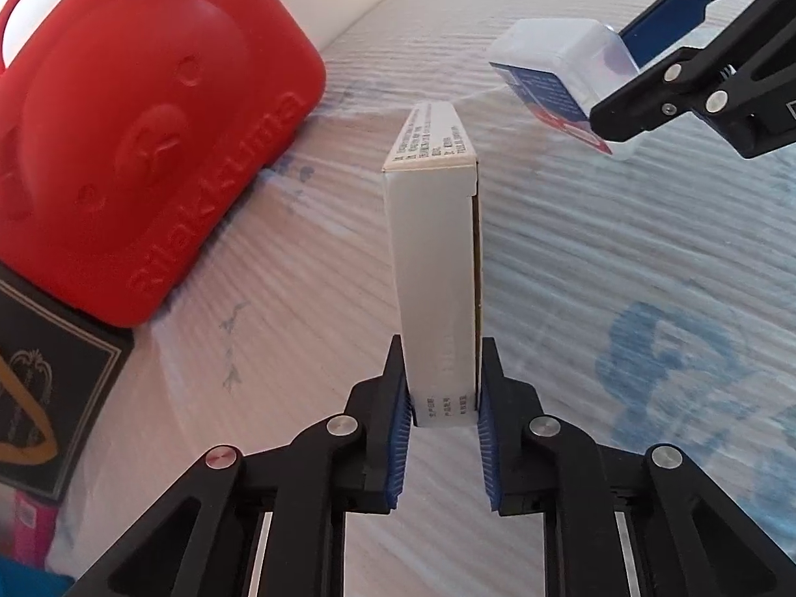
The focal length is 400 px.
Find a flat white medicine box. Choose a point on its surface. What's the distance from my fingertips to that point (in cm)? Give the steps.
Where the fingertips would meet: pixel (444, 348), depth ≈ 13.1 cm
Flat white medicine box: pixel (436, 255), depth ≈ 7.6 cm
Forward = object depth - fingertip depth = 7.6 - 13.1 = -5.5 cm
Right of the fingertips ≈ -0.1 cm
Down from the fingertips ≈ -3.3 cm
Straight-line distance = √(forward² + right² + down²) = √((-5.5)² + (-0.1)² + (-3.3)²) = 6.4 cm
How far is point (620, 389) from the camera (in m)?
0.139
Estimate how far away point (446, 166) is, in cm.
7.2
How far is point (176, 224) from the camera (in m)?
0.251
